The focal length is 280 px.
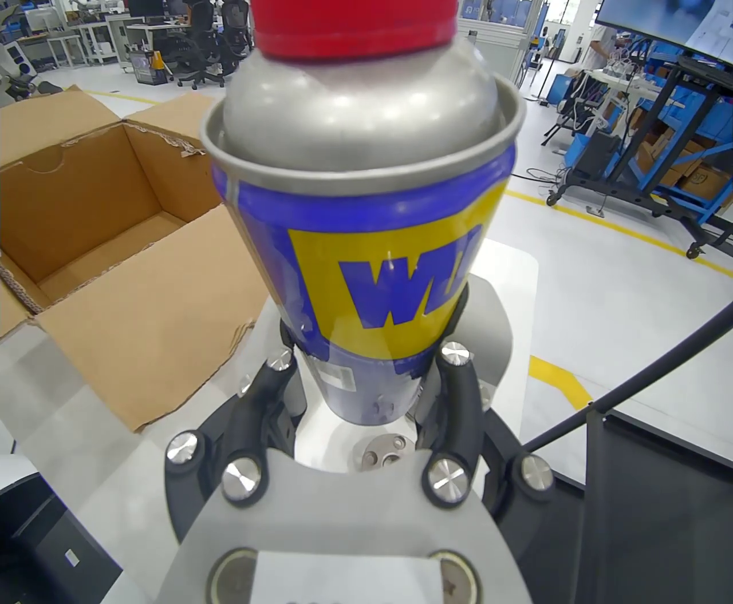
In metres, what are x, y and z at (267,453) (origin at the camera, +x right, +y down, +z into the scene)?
(-0.022, 0.038, 0.063)

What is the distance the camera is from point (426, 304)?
0.068 m

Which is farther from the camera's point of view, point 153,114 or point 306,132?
point 153,114

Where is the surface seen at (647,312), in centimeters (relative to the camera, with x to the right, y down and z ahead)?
(147.8, 9.5, 127.6)

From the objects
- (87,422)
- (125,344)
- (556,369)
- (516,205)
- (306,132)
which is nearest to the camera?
(306,132)

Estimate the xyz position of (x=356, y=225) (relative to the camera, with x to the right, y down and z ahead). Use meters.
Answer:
(-0.001, -0.012, 0.048)

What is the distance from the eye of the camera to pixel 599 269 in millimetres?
1476

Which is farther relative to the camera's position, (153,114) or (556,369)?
(556,369)

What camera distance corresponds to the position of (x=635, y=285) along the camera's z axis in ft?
4.606

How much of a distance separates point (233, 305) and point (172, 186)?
0.366 m

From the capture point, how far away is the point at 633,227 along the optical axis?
1.827 meters

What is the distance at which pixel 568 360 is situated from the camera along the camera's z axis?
1.074m

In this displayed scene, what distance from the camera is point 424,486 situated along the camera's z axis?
0.055m

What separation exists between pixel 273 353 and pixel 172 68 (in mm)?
4952

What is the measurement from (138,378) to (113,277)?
8.7 centimetres

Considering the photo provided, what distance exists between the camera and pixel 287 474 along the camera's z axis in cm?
5.8

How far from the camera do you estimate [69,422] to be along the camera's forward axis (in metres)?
0.257

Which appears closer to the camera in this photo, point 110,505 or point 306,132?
point 306,132

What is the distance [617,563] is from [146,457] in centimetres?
64.5

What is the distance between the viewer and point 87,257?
391mm

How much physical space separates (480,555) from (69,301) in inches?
9.51

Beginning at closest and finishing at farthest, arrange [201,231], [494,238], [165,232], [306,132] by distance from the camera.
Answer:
1. [306,132]
2. [201,231]
3. [165,232]
4. [494,238]

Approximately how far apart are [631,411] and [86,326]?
1.472 metres
